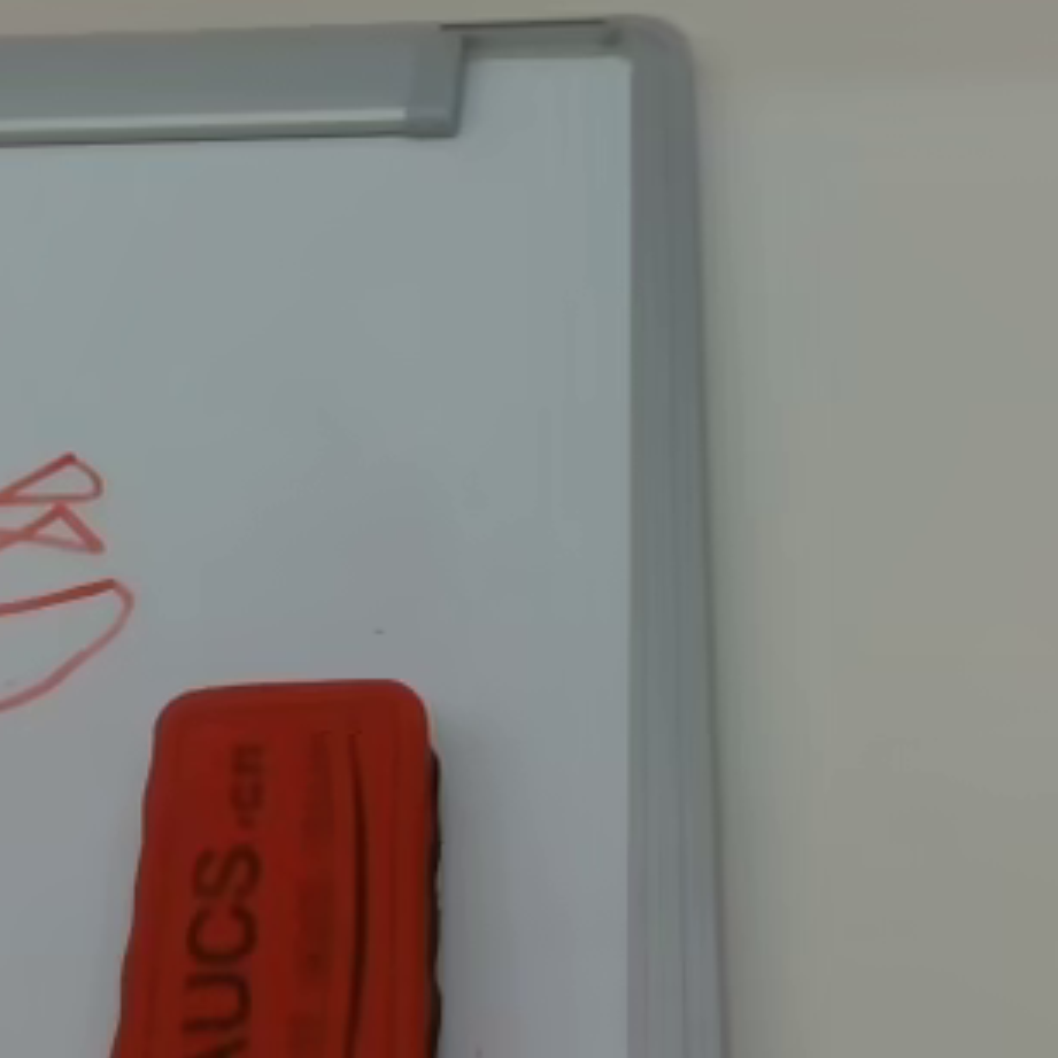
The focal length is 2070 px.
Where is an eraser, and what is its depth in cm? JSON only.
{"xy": [263, 935], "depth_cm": 38.7}
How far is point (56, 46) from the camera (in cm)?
62.9
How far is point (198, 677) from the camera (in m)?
0.460
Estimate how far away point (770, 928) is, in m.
0.408
